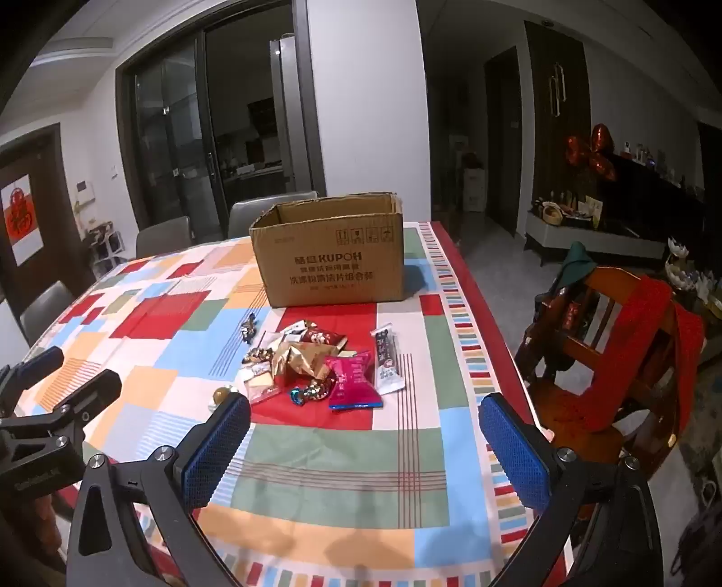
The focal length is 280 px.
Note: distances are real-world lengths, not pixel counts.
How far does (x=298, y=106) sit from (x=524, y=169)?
2.100 m

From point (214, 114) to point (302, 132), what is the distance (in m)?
2.813

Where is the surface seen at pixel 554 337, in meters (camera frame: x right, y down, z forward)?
(0.402, 0.055, 0.491)

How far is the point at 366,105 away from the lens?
1.183 metres

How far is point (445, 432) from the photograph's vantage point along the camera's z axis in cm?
25.8

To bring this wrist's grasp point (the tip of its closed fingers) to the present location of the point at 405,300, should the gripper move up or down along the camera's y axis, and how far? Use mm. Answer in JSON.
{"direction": "up", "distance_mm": 55}

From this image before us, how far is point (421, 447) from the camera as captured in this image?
0.247 m

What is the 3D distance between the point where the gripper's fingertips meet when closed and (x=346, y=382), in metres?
0.169

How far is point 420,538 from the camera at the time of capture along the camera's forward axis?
172 mm

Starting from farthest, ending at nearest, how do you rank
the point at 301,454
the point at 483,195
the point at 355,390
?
the point at 483,195
the point at 355,390
the point at 301,454

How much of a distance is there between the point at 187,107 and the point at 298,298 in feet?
6.141

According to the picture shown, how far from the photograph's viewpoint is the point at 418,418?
0.276 metres

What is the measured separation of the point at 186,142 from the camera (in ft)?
4.422

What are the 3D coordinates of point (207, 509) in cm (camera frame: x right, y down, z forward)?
(-15.7, 19.7, 19.0)

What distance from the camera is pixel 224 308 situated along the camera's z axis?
1.615ft

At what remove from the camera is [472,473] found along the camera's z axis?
21.5 centimetres

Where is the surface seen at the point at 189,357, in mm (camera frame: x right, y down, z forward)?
(-282, 75, 379)

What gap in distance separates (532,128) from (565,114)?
38.4 centimetres

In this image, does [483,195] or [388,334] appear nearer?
[388,334]

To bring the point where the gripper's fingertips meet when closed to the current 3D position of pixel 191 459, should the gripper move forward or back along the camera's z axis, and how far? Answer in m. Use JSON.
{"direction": "back", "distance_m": 0.069}

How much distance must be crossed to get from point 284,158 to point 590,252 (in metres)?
2.670

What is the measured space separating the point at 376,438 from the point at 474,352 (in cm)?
17.5

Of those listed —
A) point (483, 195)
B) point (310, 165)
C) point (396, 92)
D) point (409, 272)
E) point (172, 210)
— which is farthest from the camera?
point (483, 195)

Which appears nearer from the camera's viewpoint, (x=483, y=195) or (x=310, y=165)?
(x=310, y=165)

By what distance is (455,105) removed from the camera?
2.888 metres

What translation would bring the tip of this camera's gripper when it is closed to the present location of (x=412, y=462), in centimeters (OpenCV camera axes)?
(4.4, 10.7, 10.5)

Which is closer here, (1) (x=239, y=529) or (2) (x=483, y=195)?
(1) (x=239, y=529)
